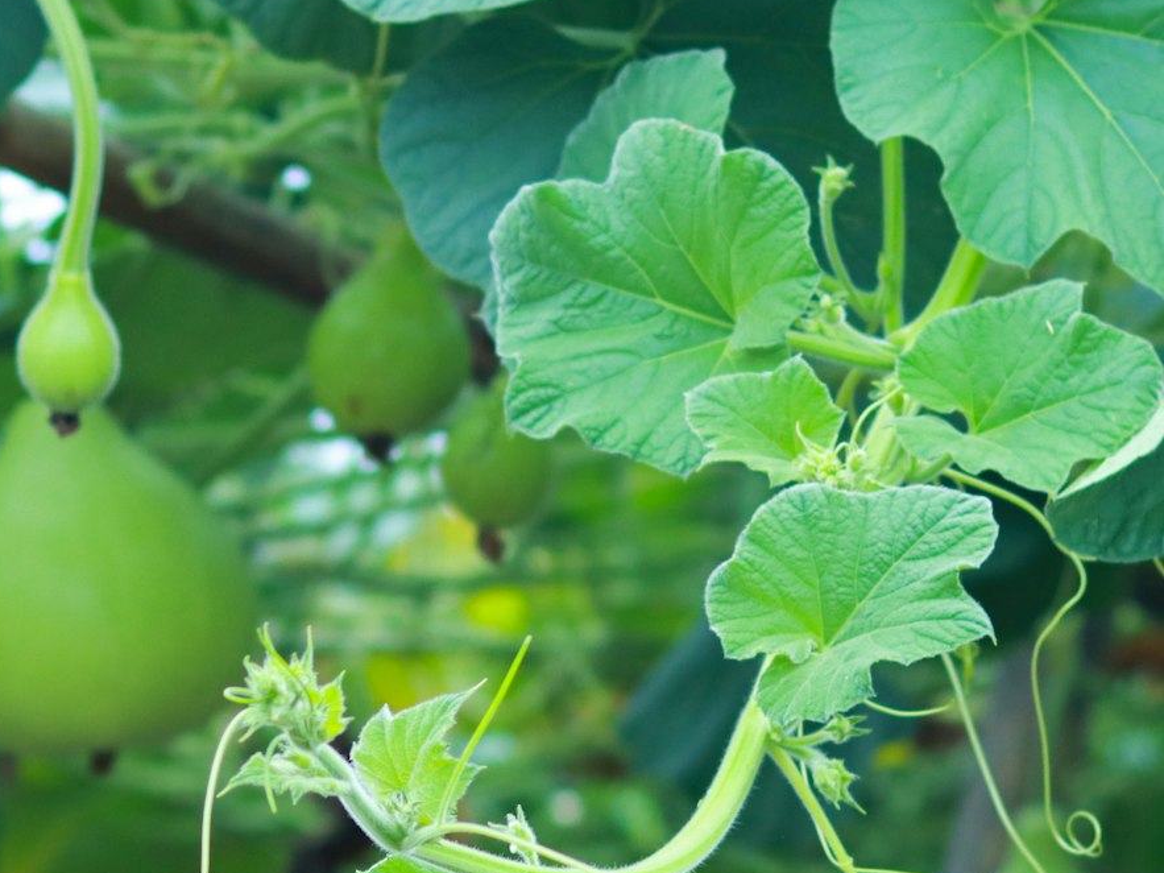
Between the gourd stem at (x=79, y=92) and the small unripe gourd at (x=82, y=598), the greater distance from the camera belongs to the small unripe gourd.
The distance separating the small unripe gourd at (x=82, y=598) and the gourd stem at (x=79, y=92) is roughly 0.310 metres.
